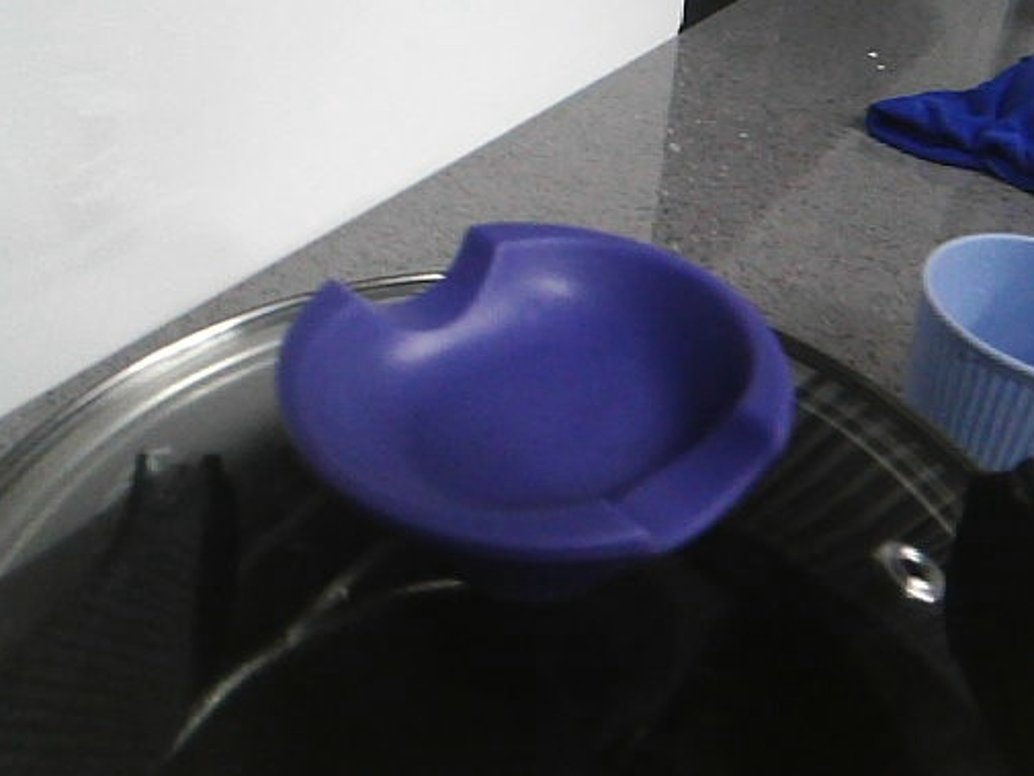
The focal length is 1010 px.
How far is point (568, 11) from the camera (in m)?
0.633
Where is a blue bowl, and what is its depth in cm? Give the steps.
Pixel: (553, 414)
Opposite edges: (329, 484), (760, 315)
Size in the image = √((760 - 329)² + (484 - 315)²) = 463 px
Physical size ≈ 5.9 cm
Distance = focal length × physical size / size in the image = 1010 × 5.9 / 463 = 12.9 cm
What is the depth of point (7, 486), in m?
0.173
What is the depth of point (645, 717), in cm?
15.2
